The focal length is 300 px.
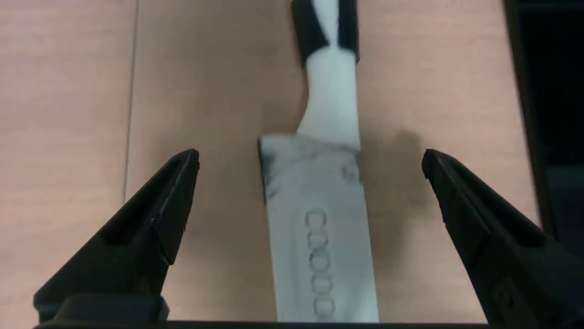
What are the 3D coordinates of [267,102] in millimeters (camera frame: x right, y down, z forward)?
(-12, -33, 168)

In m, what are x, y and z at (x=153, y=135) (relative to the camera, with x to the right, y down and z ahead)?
(-0.078, -0.015, 0.170)

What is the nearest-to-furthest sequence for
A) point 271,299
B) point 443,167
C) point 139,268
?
1. point 139,268
2. point 443,167
3. point 271,299

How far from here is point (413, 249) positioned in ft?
0.506

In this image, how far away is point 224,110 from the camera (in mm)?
169

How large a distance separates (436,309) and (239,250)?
104mm

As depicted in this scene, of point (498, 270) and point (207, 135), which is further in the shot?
point (207, 135)

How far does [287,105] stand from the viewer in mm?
168

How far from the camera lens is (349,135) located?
0.152 metres

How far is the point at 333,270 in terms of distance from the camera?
14.1 centimetres

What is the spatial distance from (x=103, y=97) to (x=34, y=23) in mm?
64

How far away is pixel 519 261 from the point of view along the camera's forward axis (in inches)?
2.81

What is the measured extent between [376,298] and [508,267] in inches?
3.41

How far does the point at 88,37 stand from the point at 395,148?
193 mm

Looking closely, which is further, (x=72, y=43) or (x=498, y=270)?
(x=72, y=43)

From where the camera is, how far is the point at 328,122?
153 millimetres

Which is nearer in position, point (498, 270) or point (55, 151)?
point (498, 270)

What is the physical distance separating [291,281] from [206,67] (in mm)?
123

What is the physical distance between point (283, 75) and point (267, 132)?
0.033 m

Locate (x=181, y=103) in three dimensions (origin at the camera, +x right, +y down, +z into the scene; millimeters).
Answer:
(-62, -33, 171)

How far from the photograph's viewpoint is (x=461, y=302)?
5.87 inches

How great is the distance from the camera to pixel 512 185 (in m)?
0.152

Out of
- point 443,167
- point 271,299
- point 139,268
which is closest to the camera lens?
point 139,268
